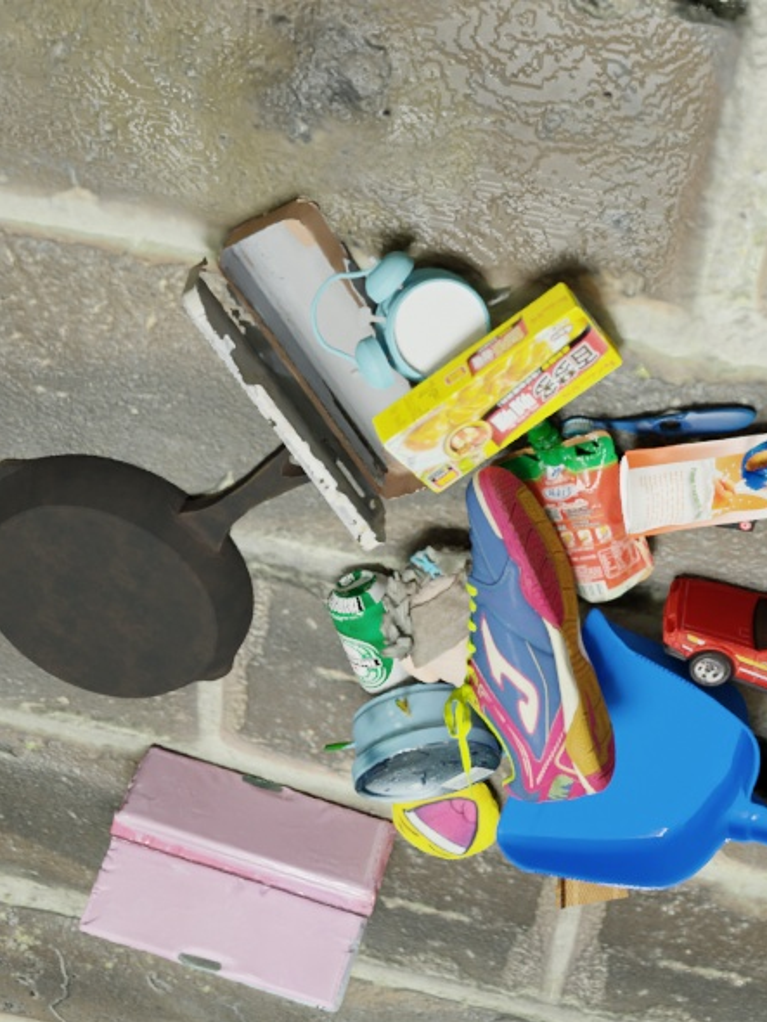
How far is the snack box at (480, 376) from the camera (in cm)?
101.9
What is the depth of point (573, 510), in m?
1.076
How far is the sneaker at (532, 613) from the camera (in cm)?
108.2
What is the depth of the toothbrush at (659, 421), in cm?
106.5
